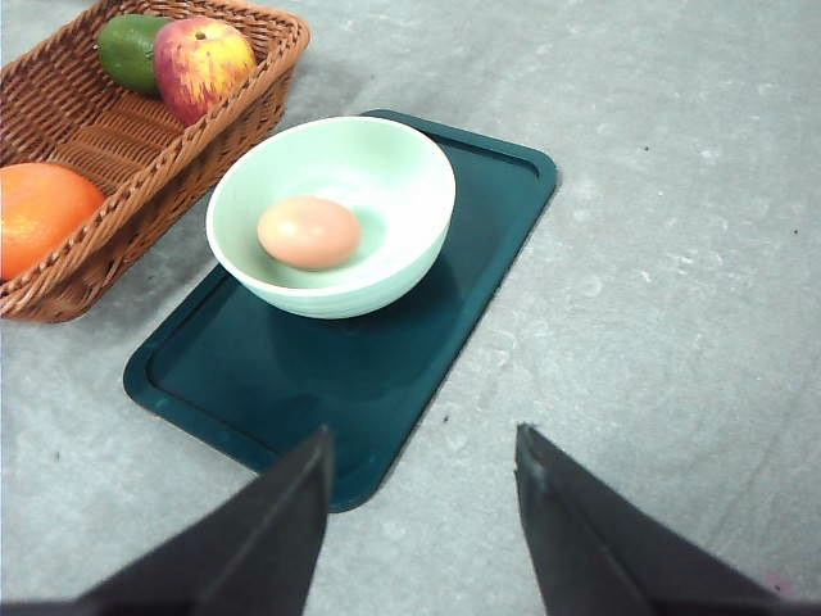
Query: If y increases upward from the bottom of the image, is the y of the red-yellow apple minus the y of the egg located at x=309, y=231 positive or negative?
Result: positive
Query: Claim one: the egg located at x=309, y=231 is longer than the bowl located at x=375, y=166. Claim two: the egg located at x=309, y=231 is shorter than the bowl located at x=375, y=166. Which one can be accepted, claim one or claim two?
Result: claim two
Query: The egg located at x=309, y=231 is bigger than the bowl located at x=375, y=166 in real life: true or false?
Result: false
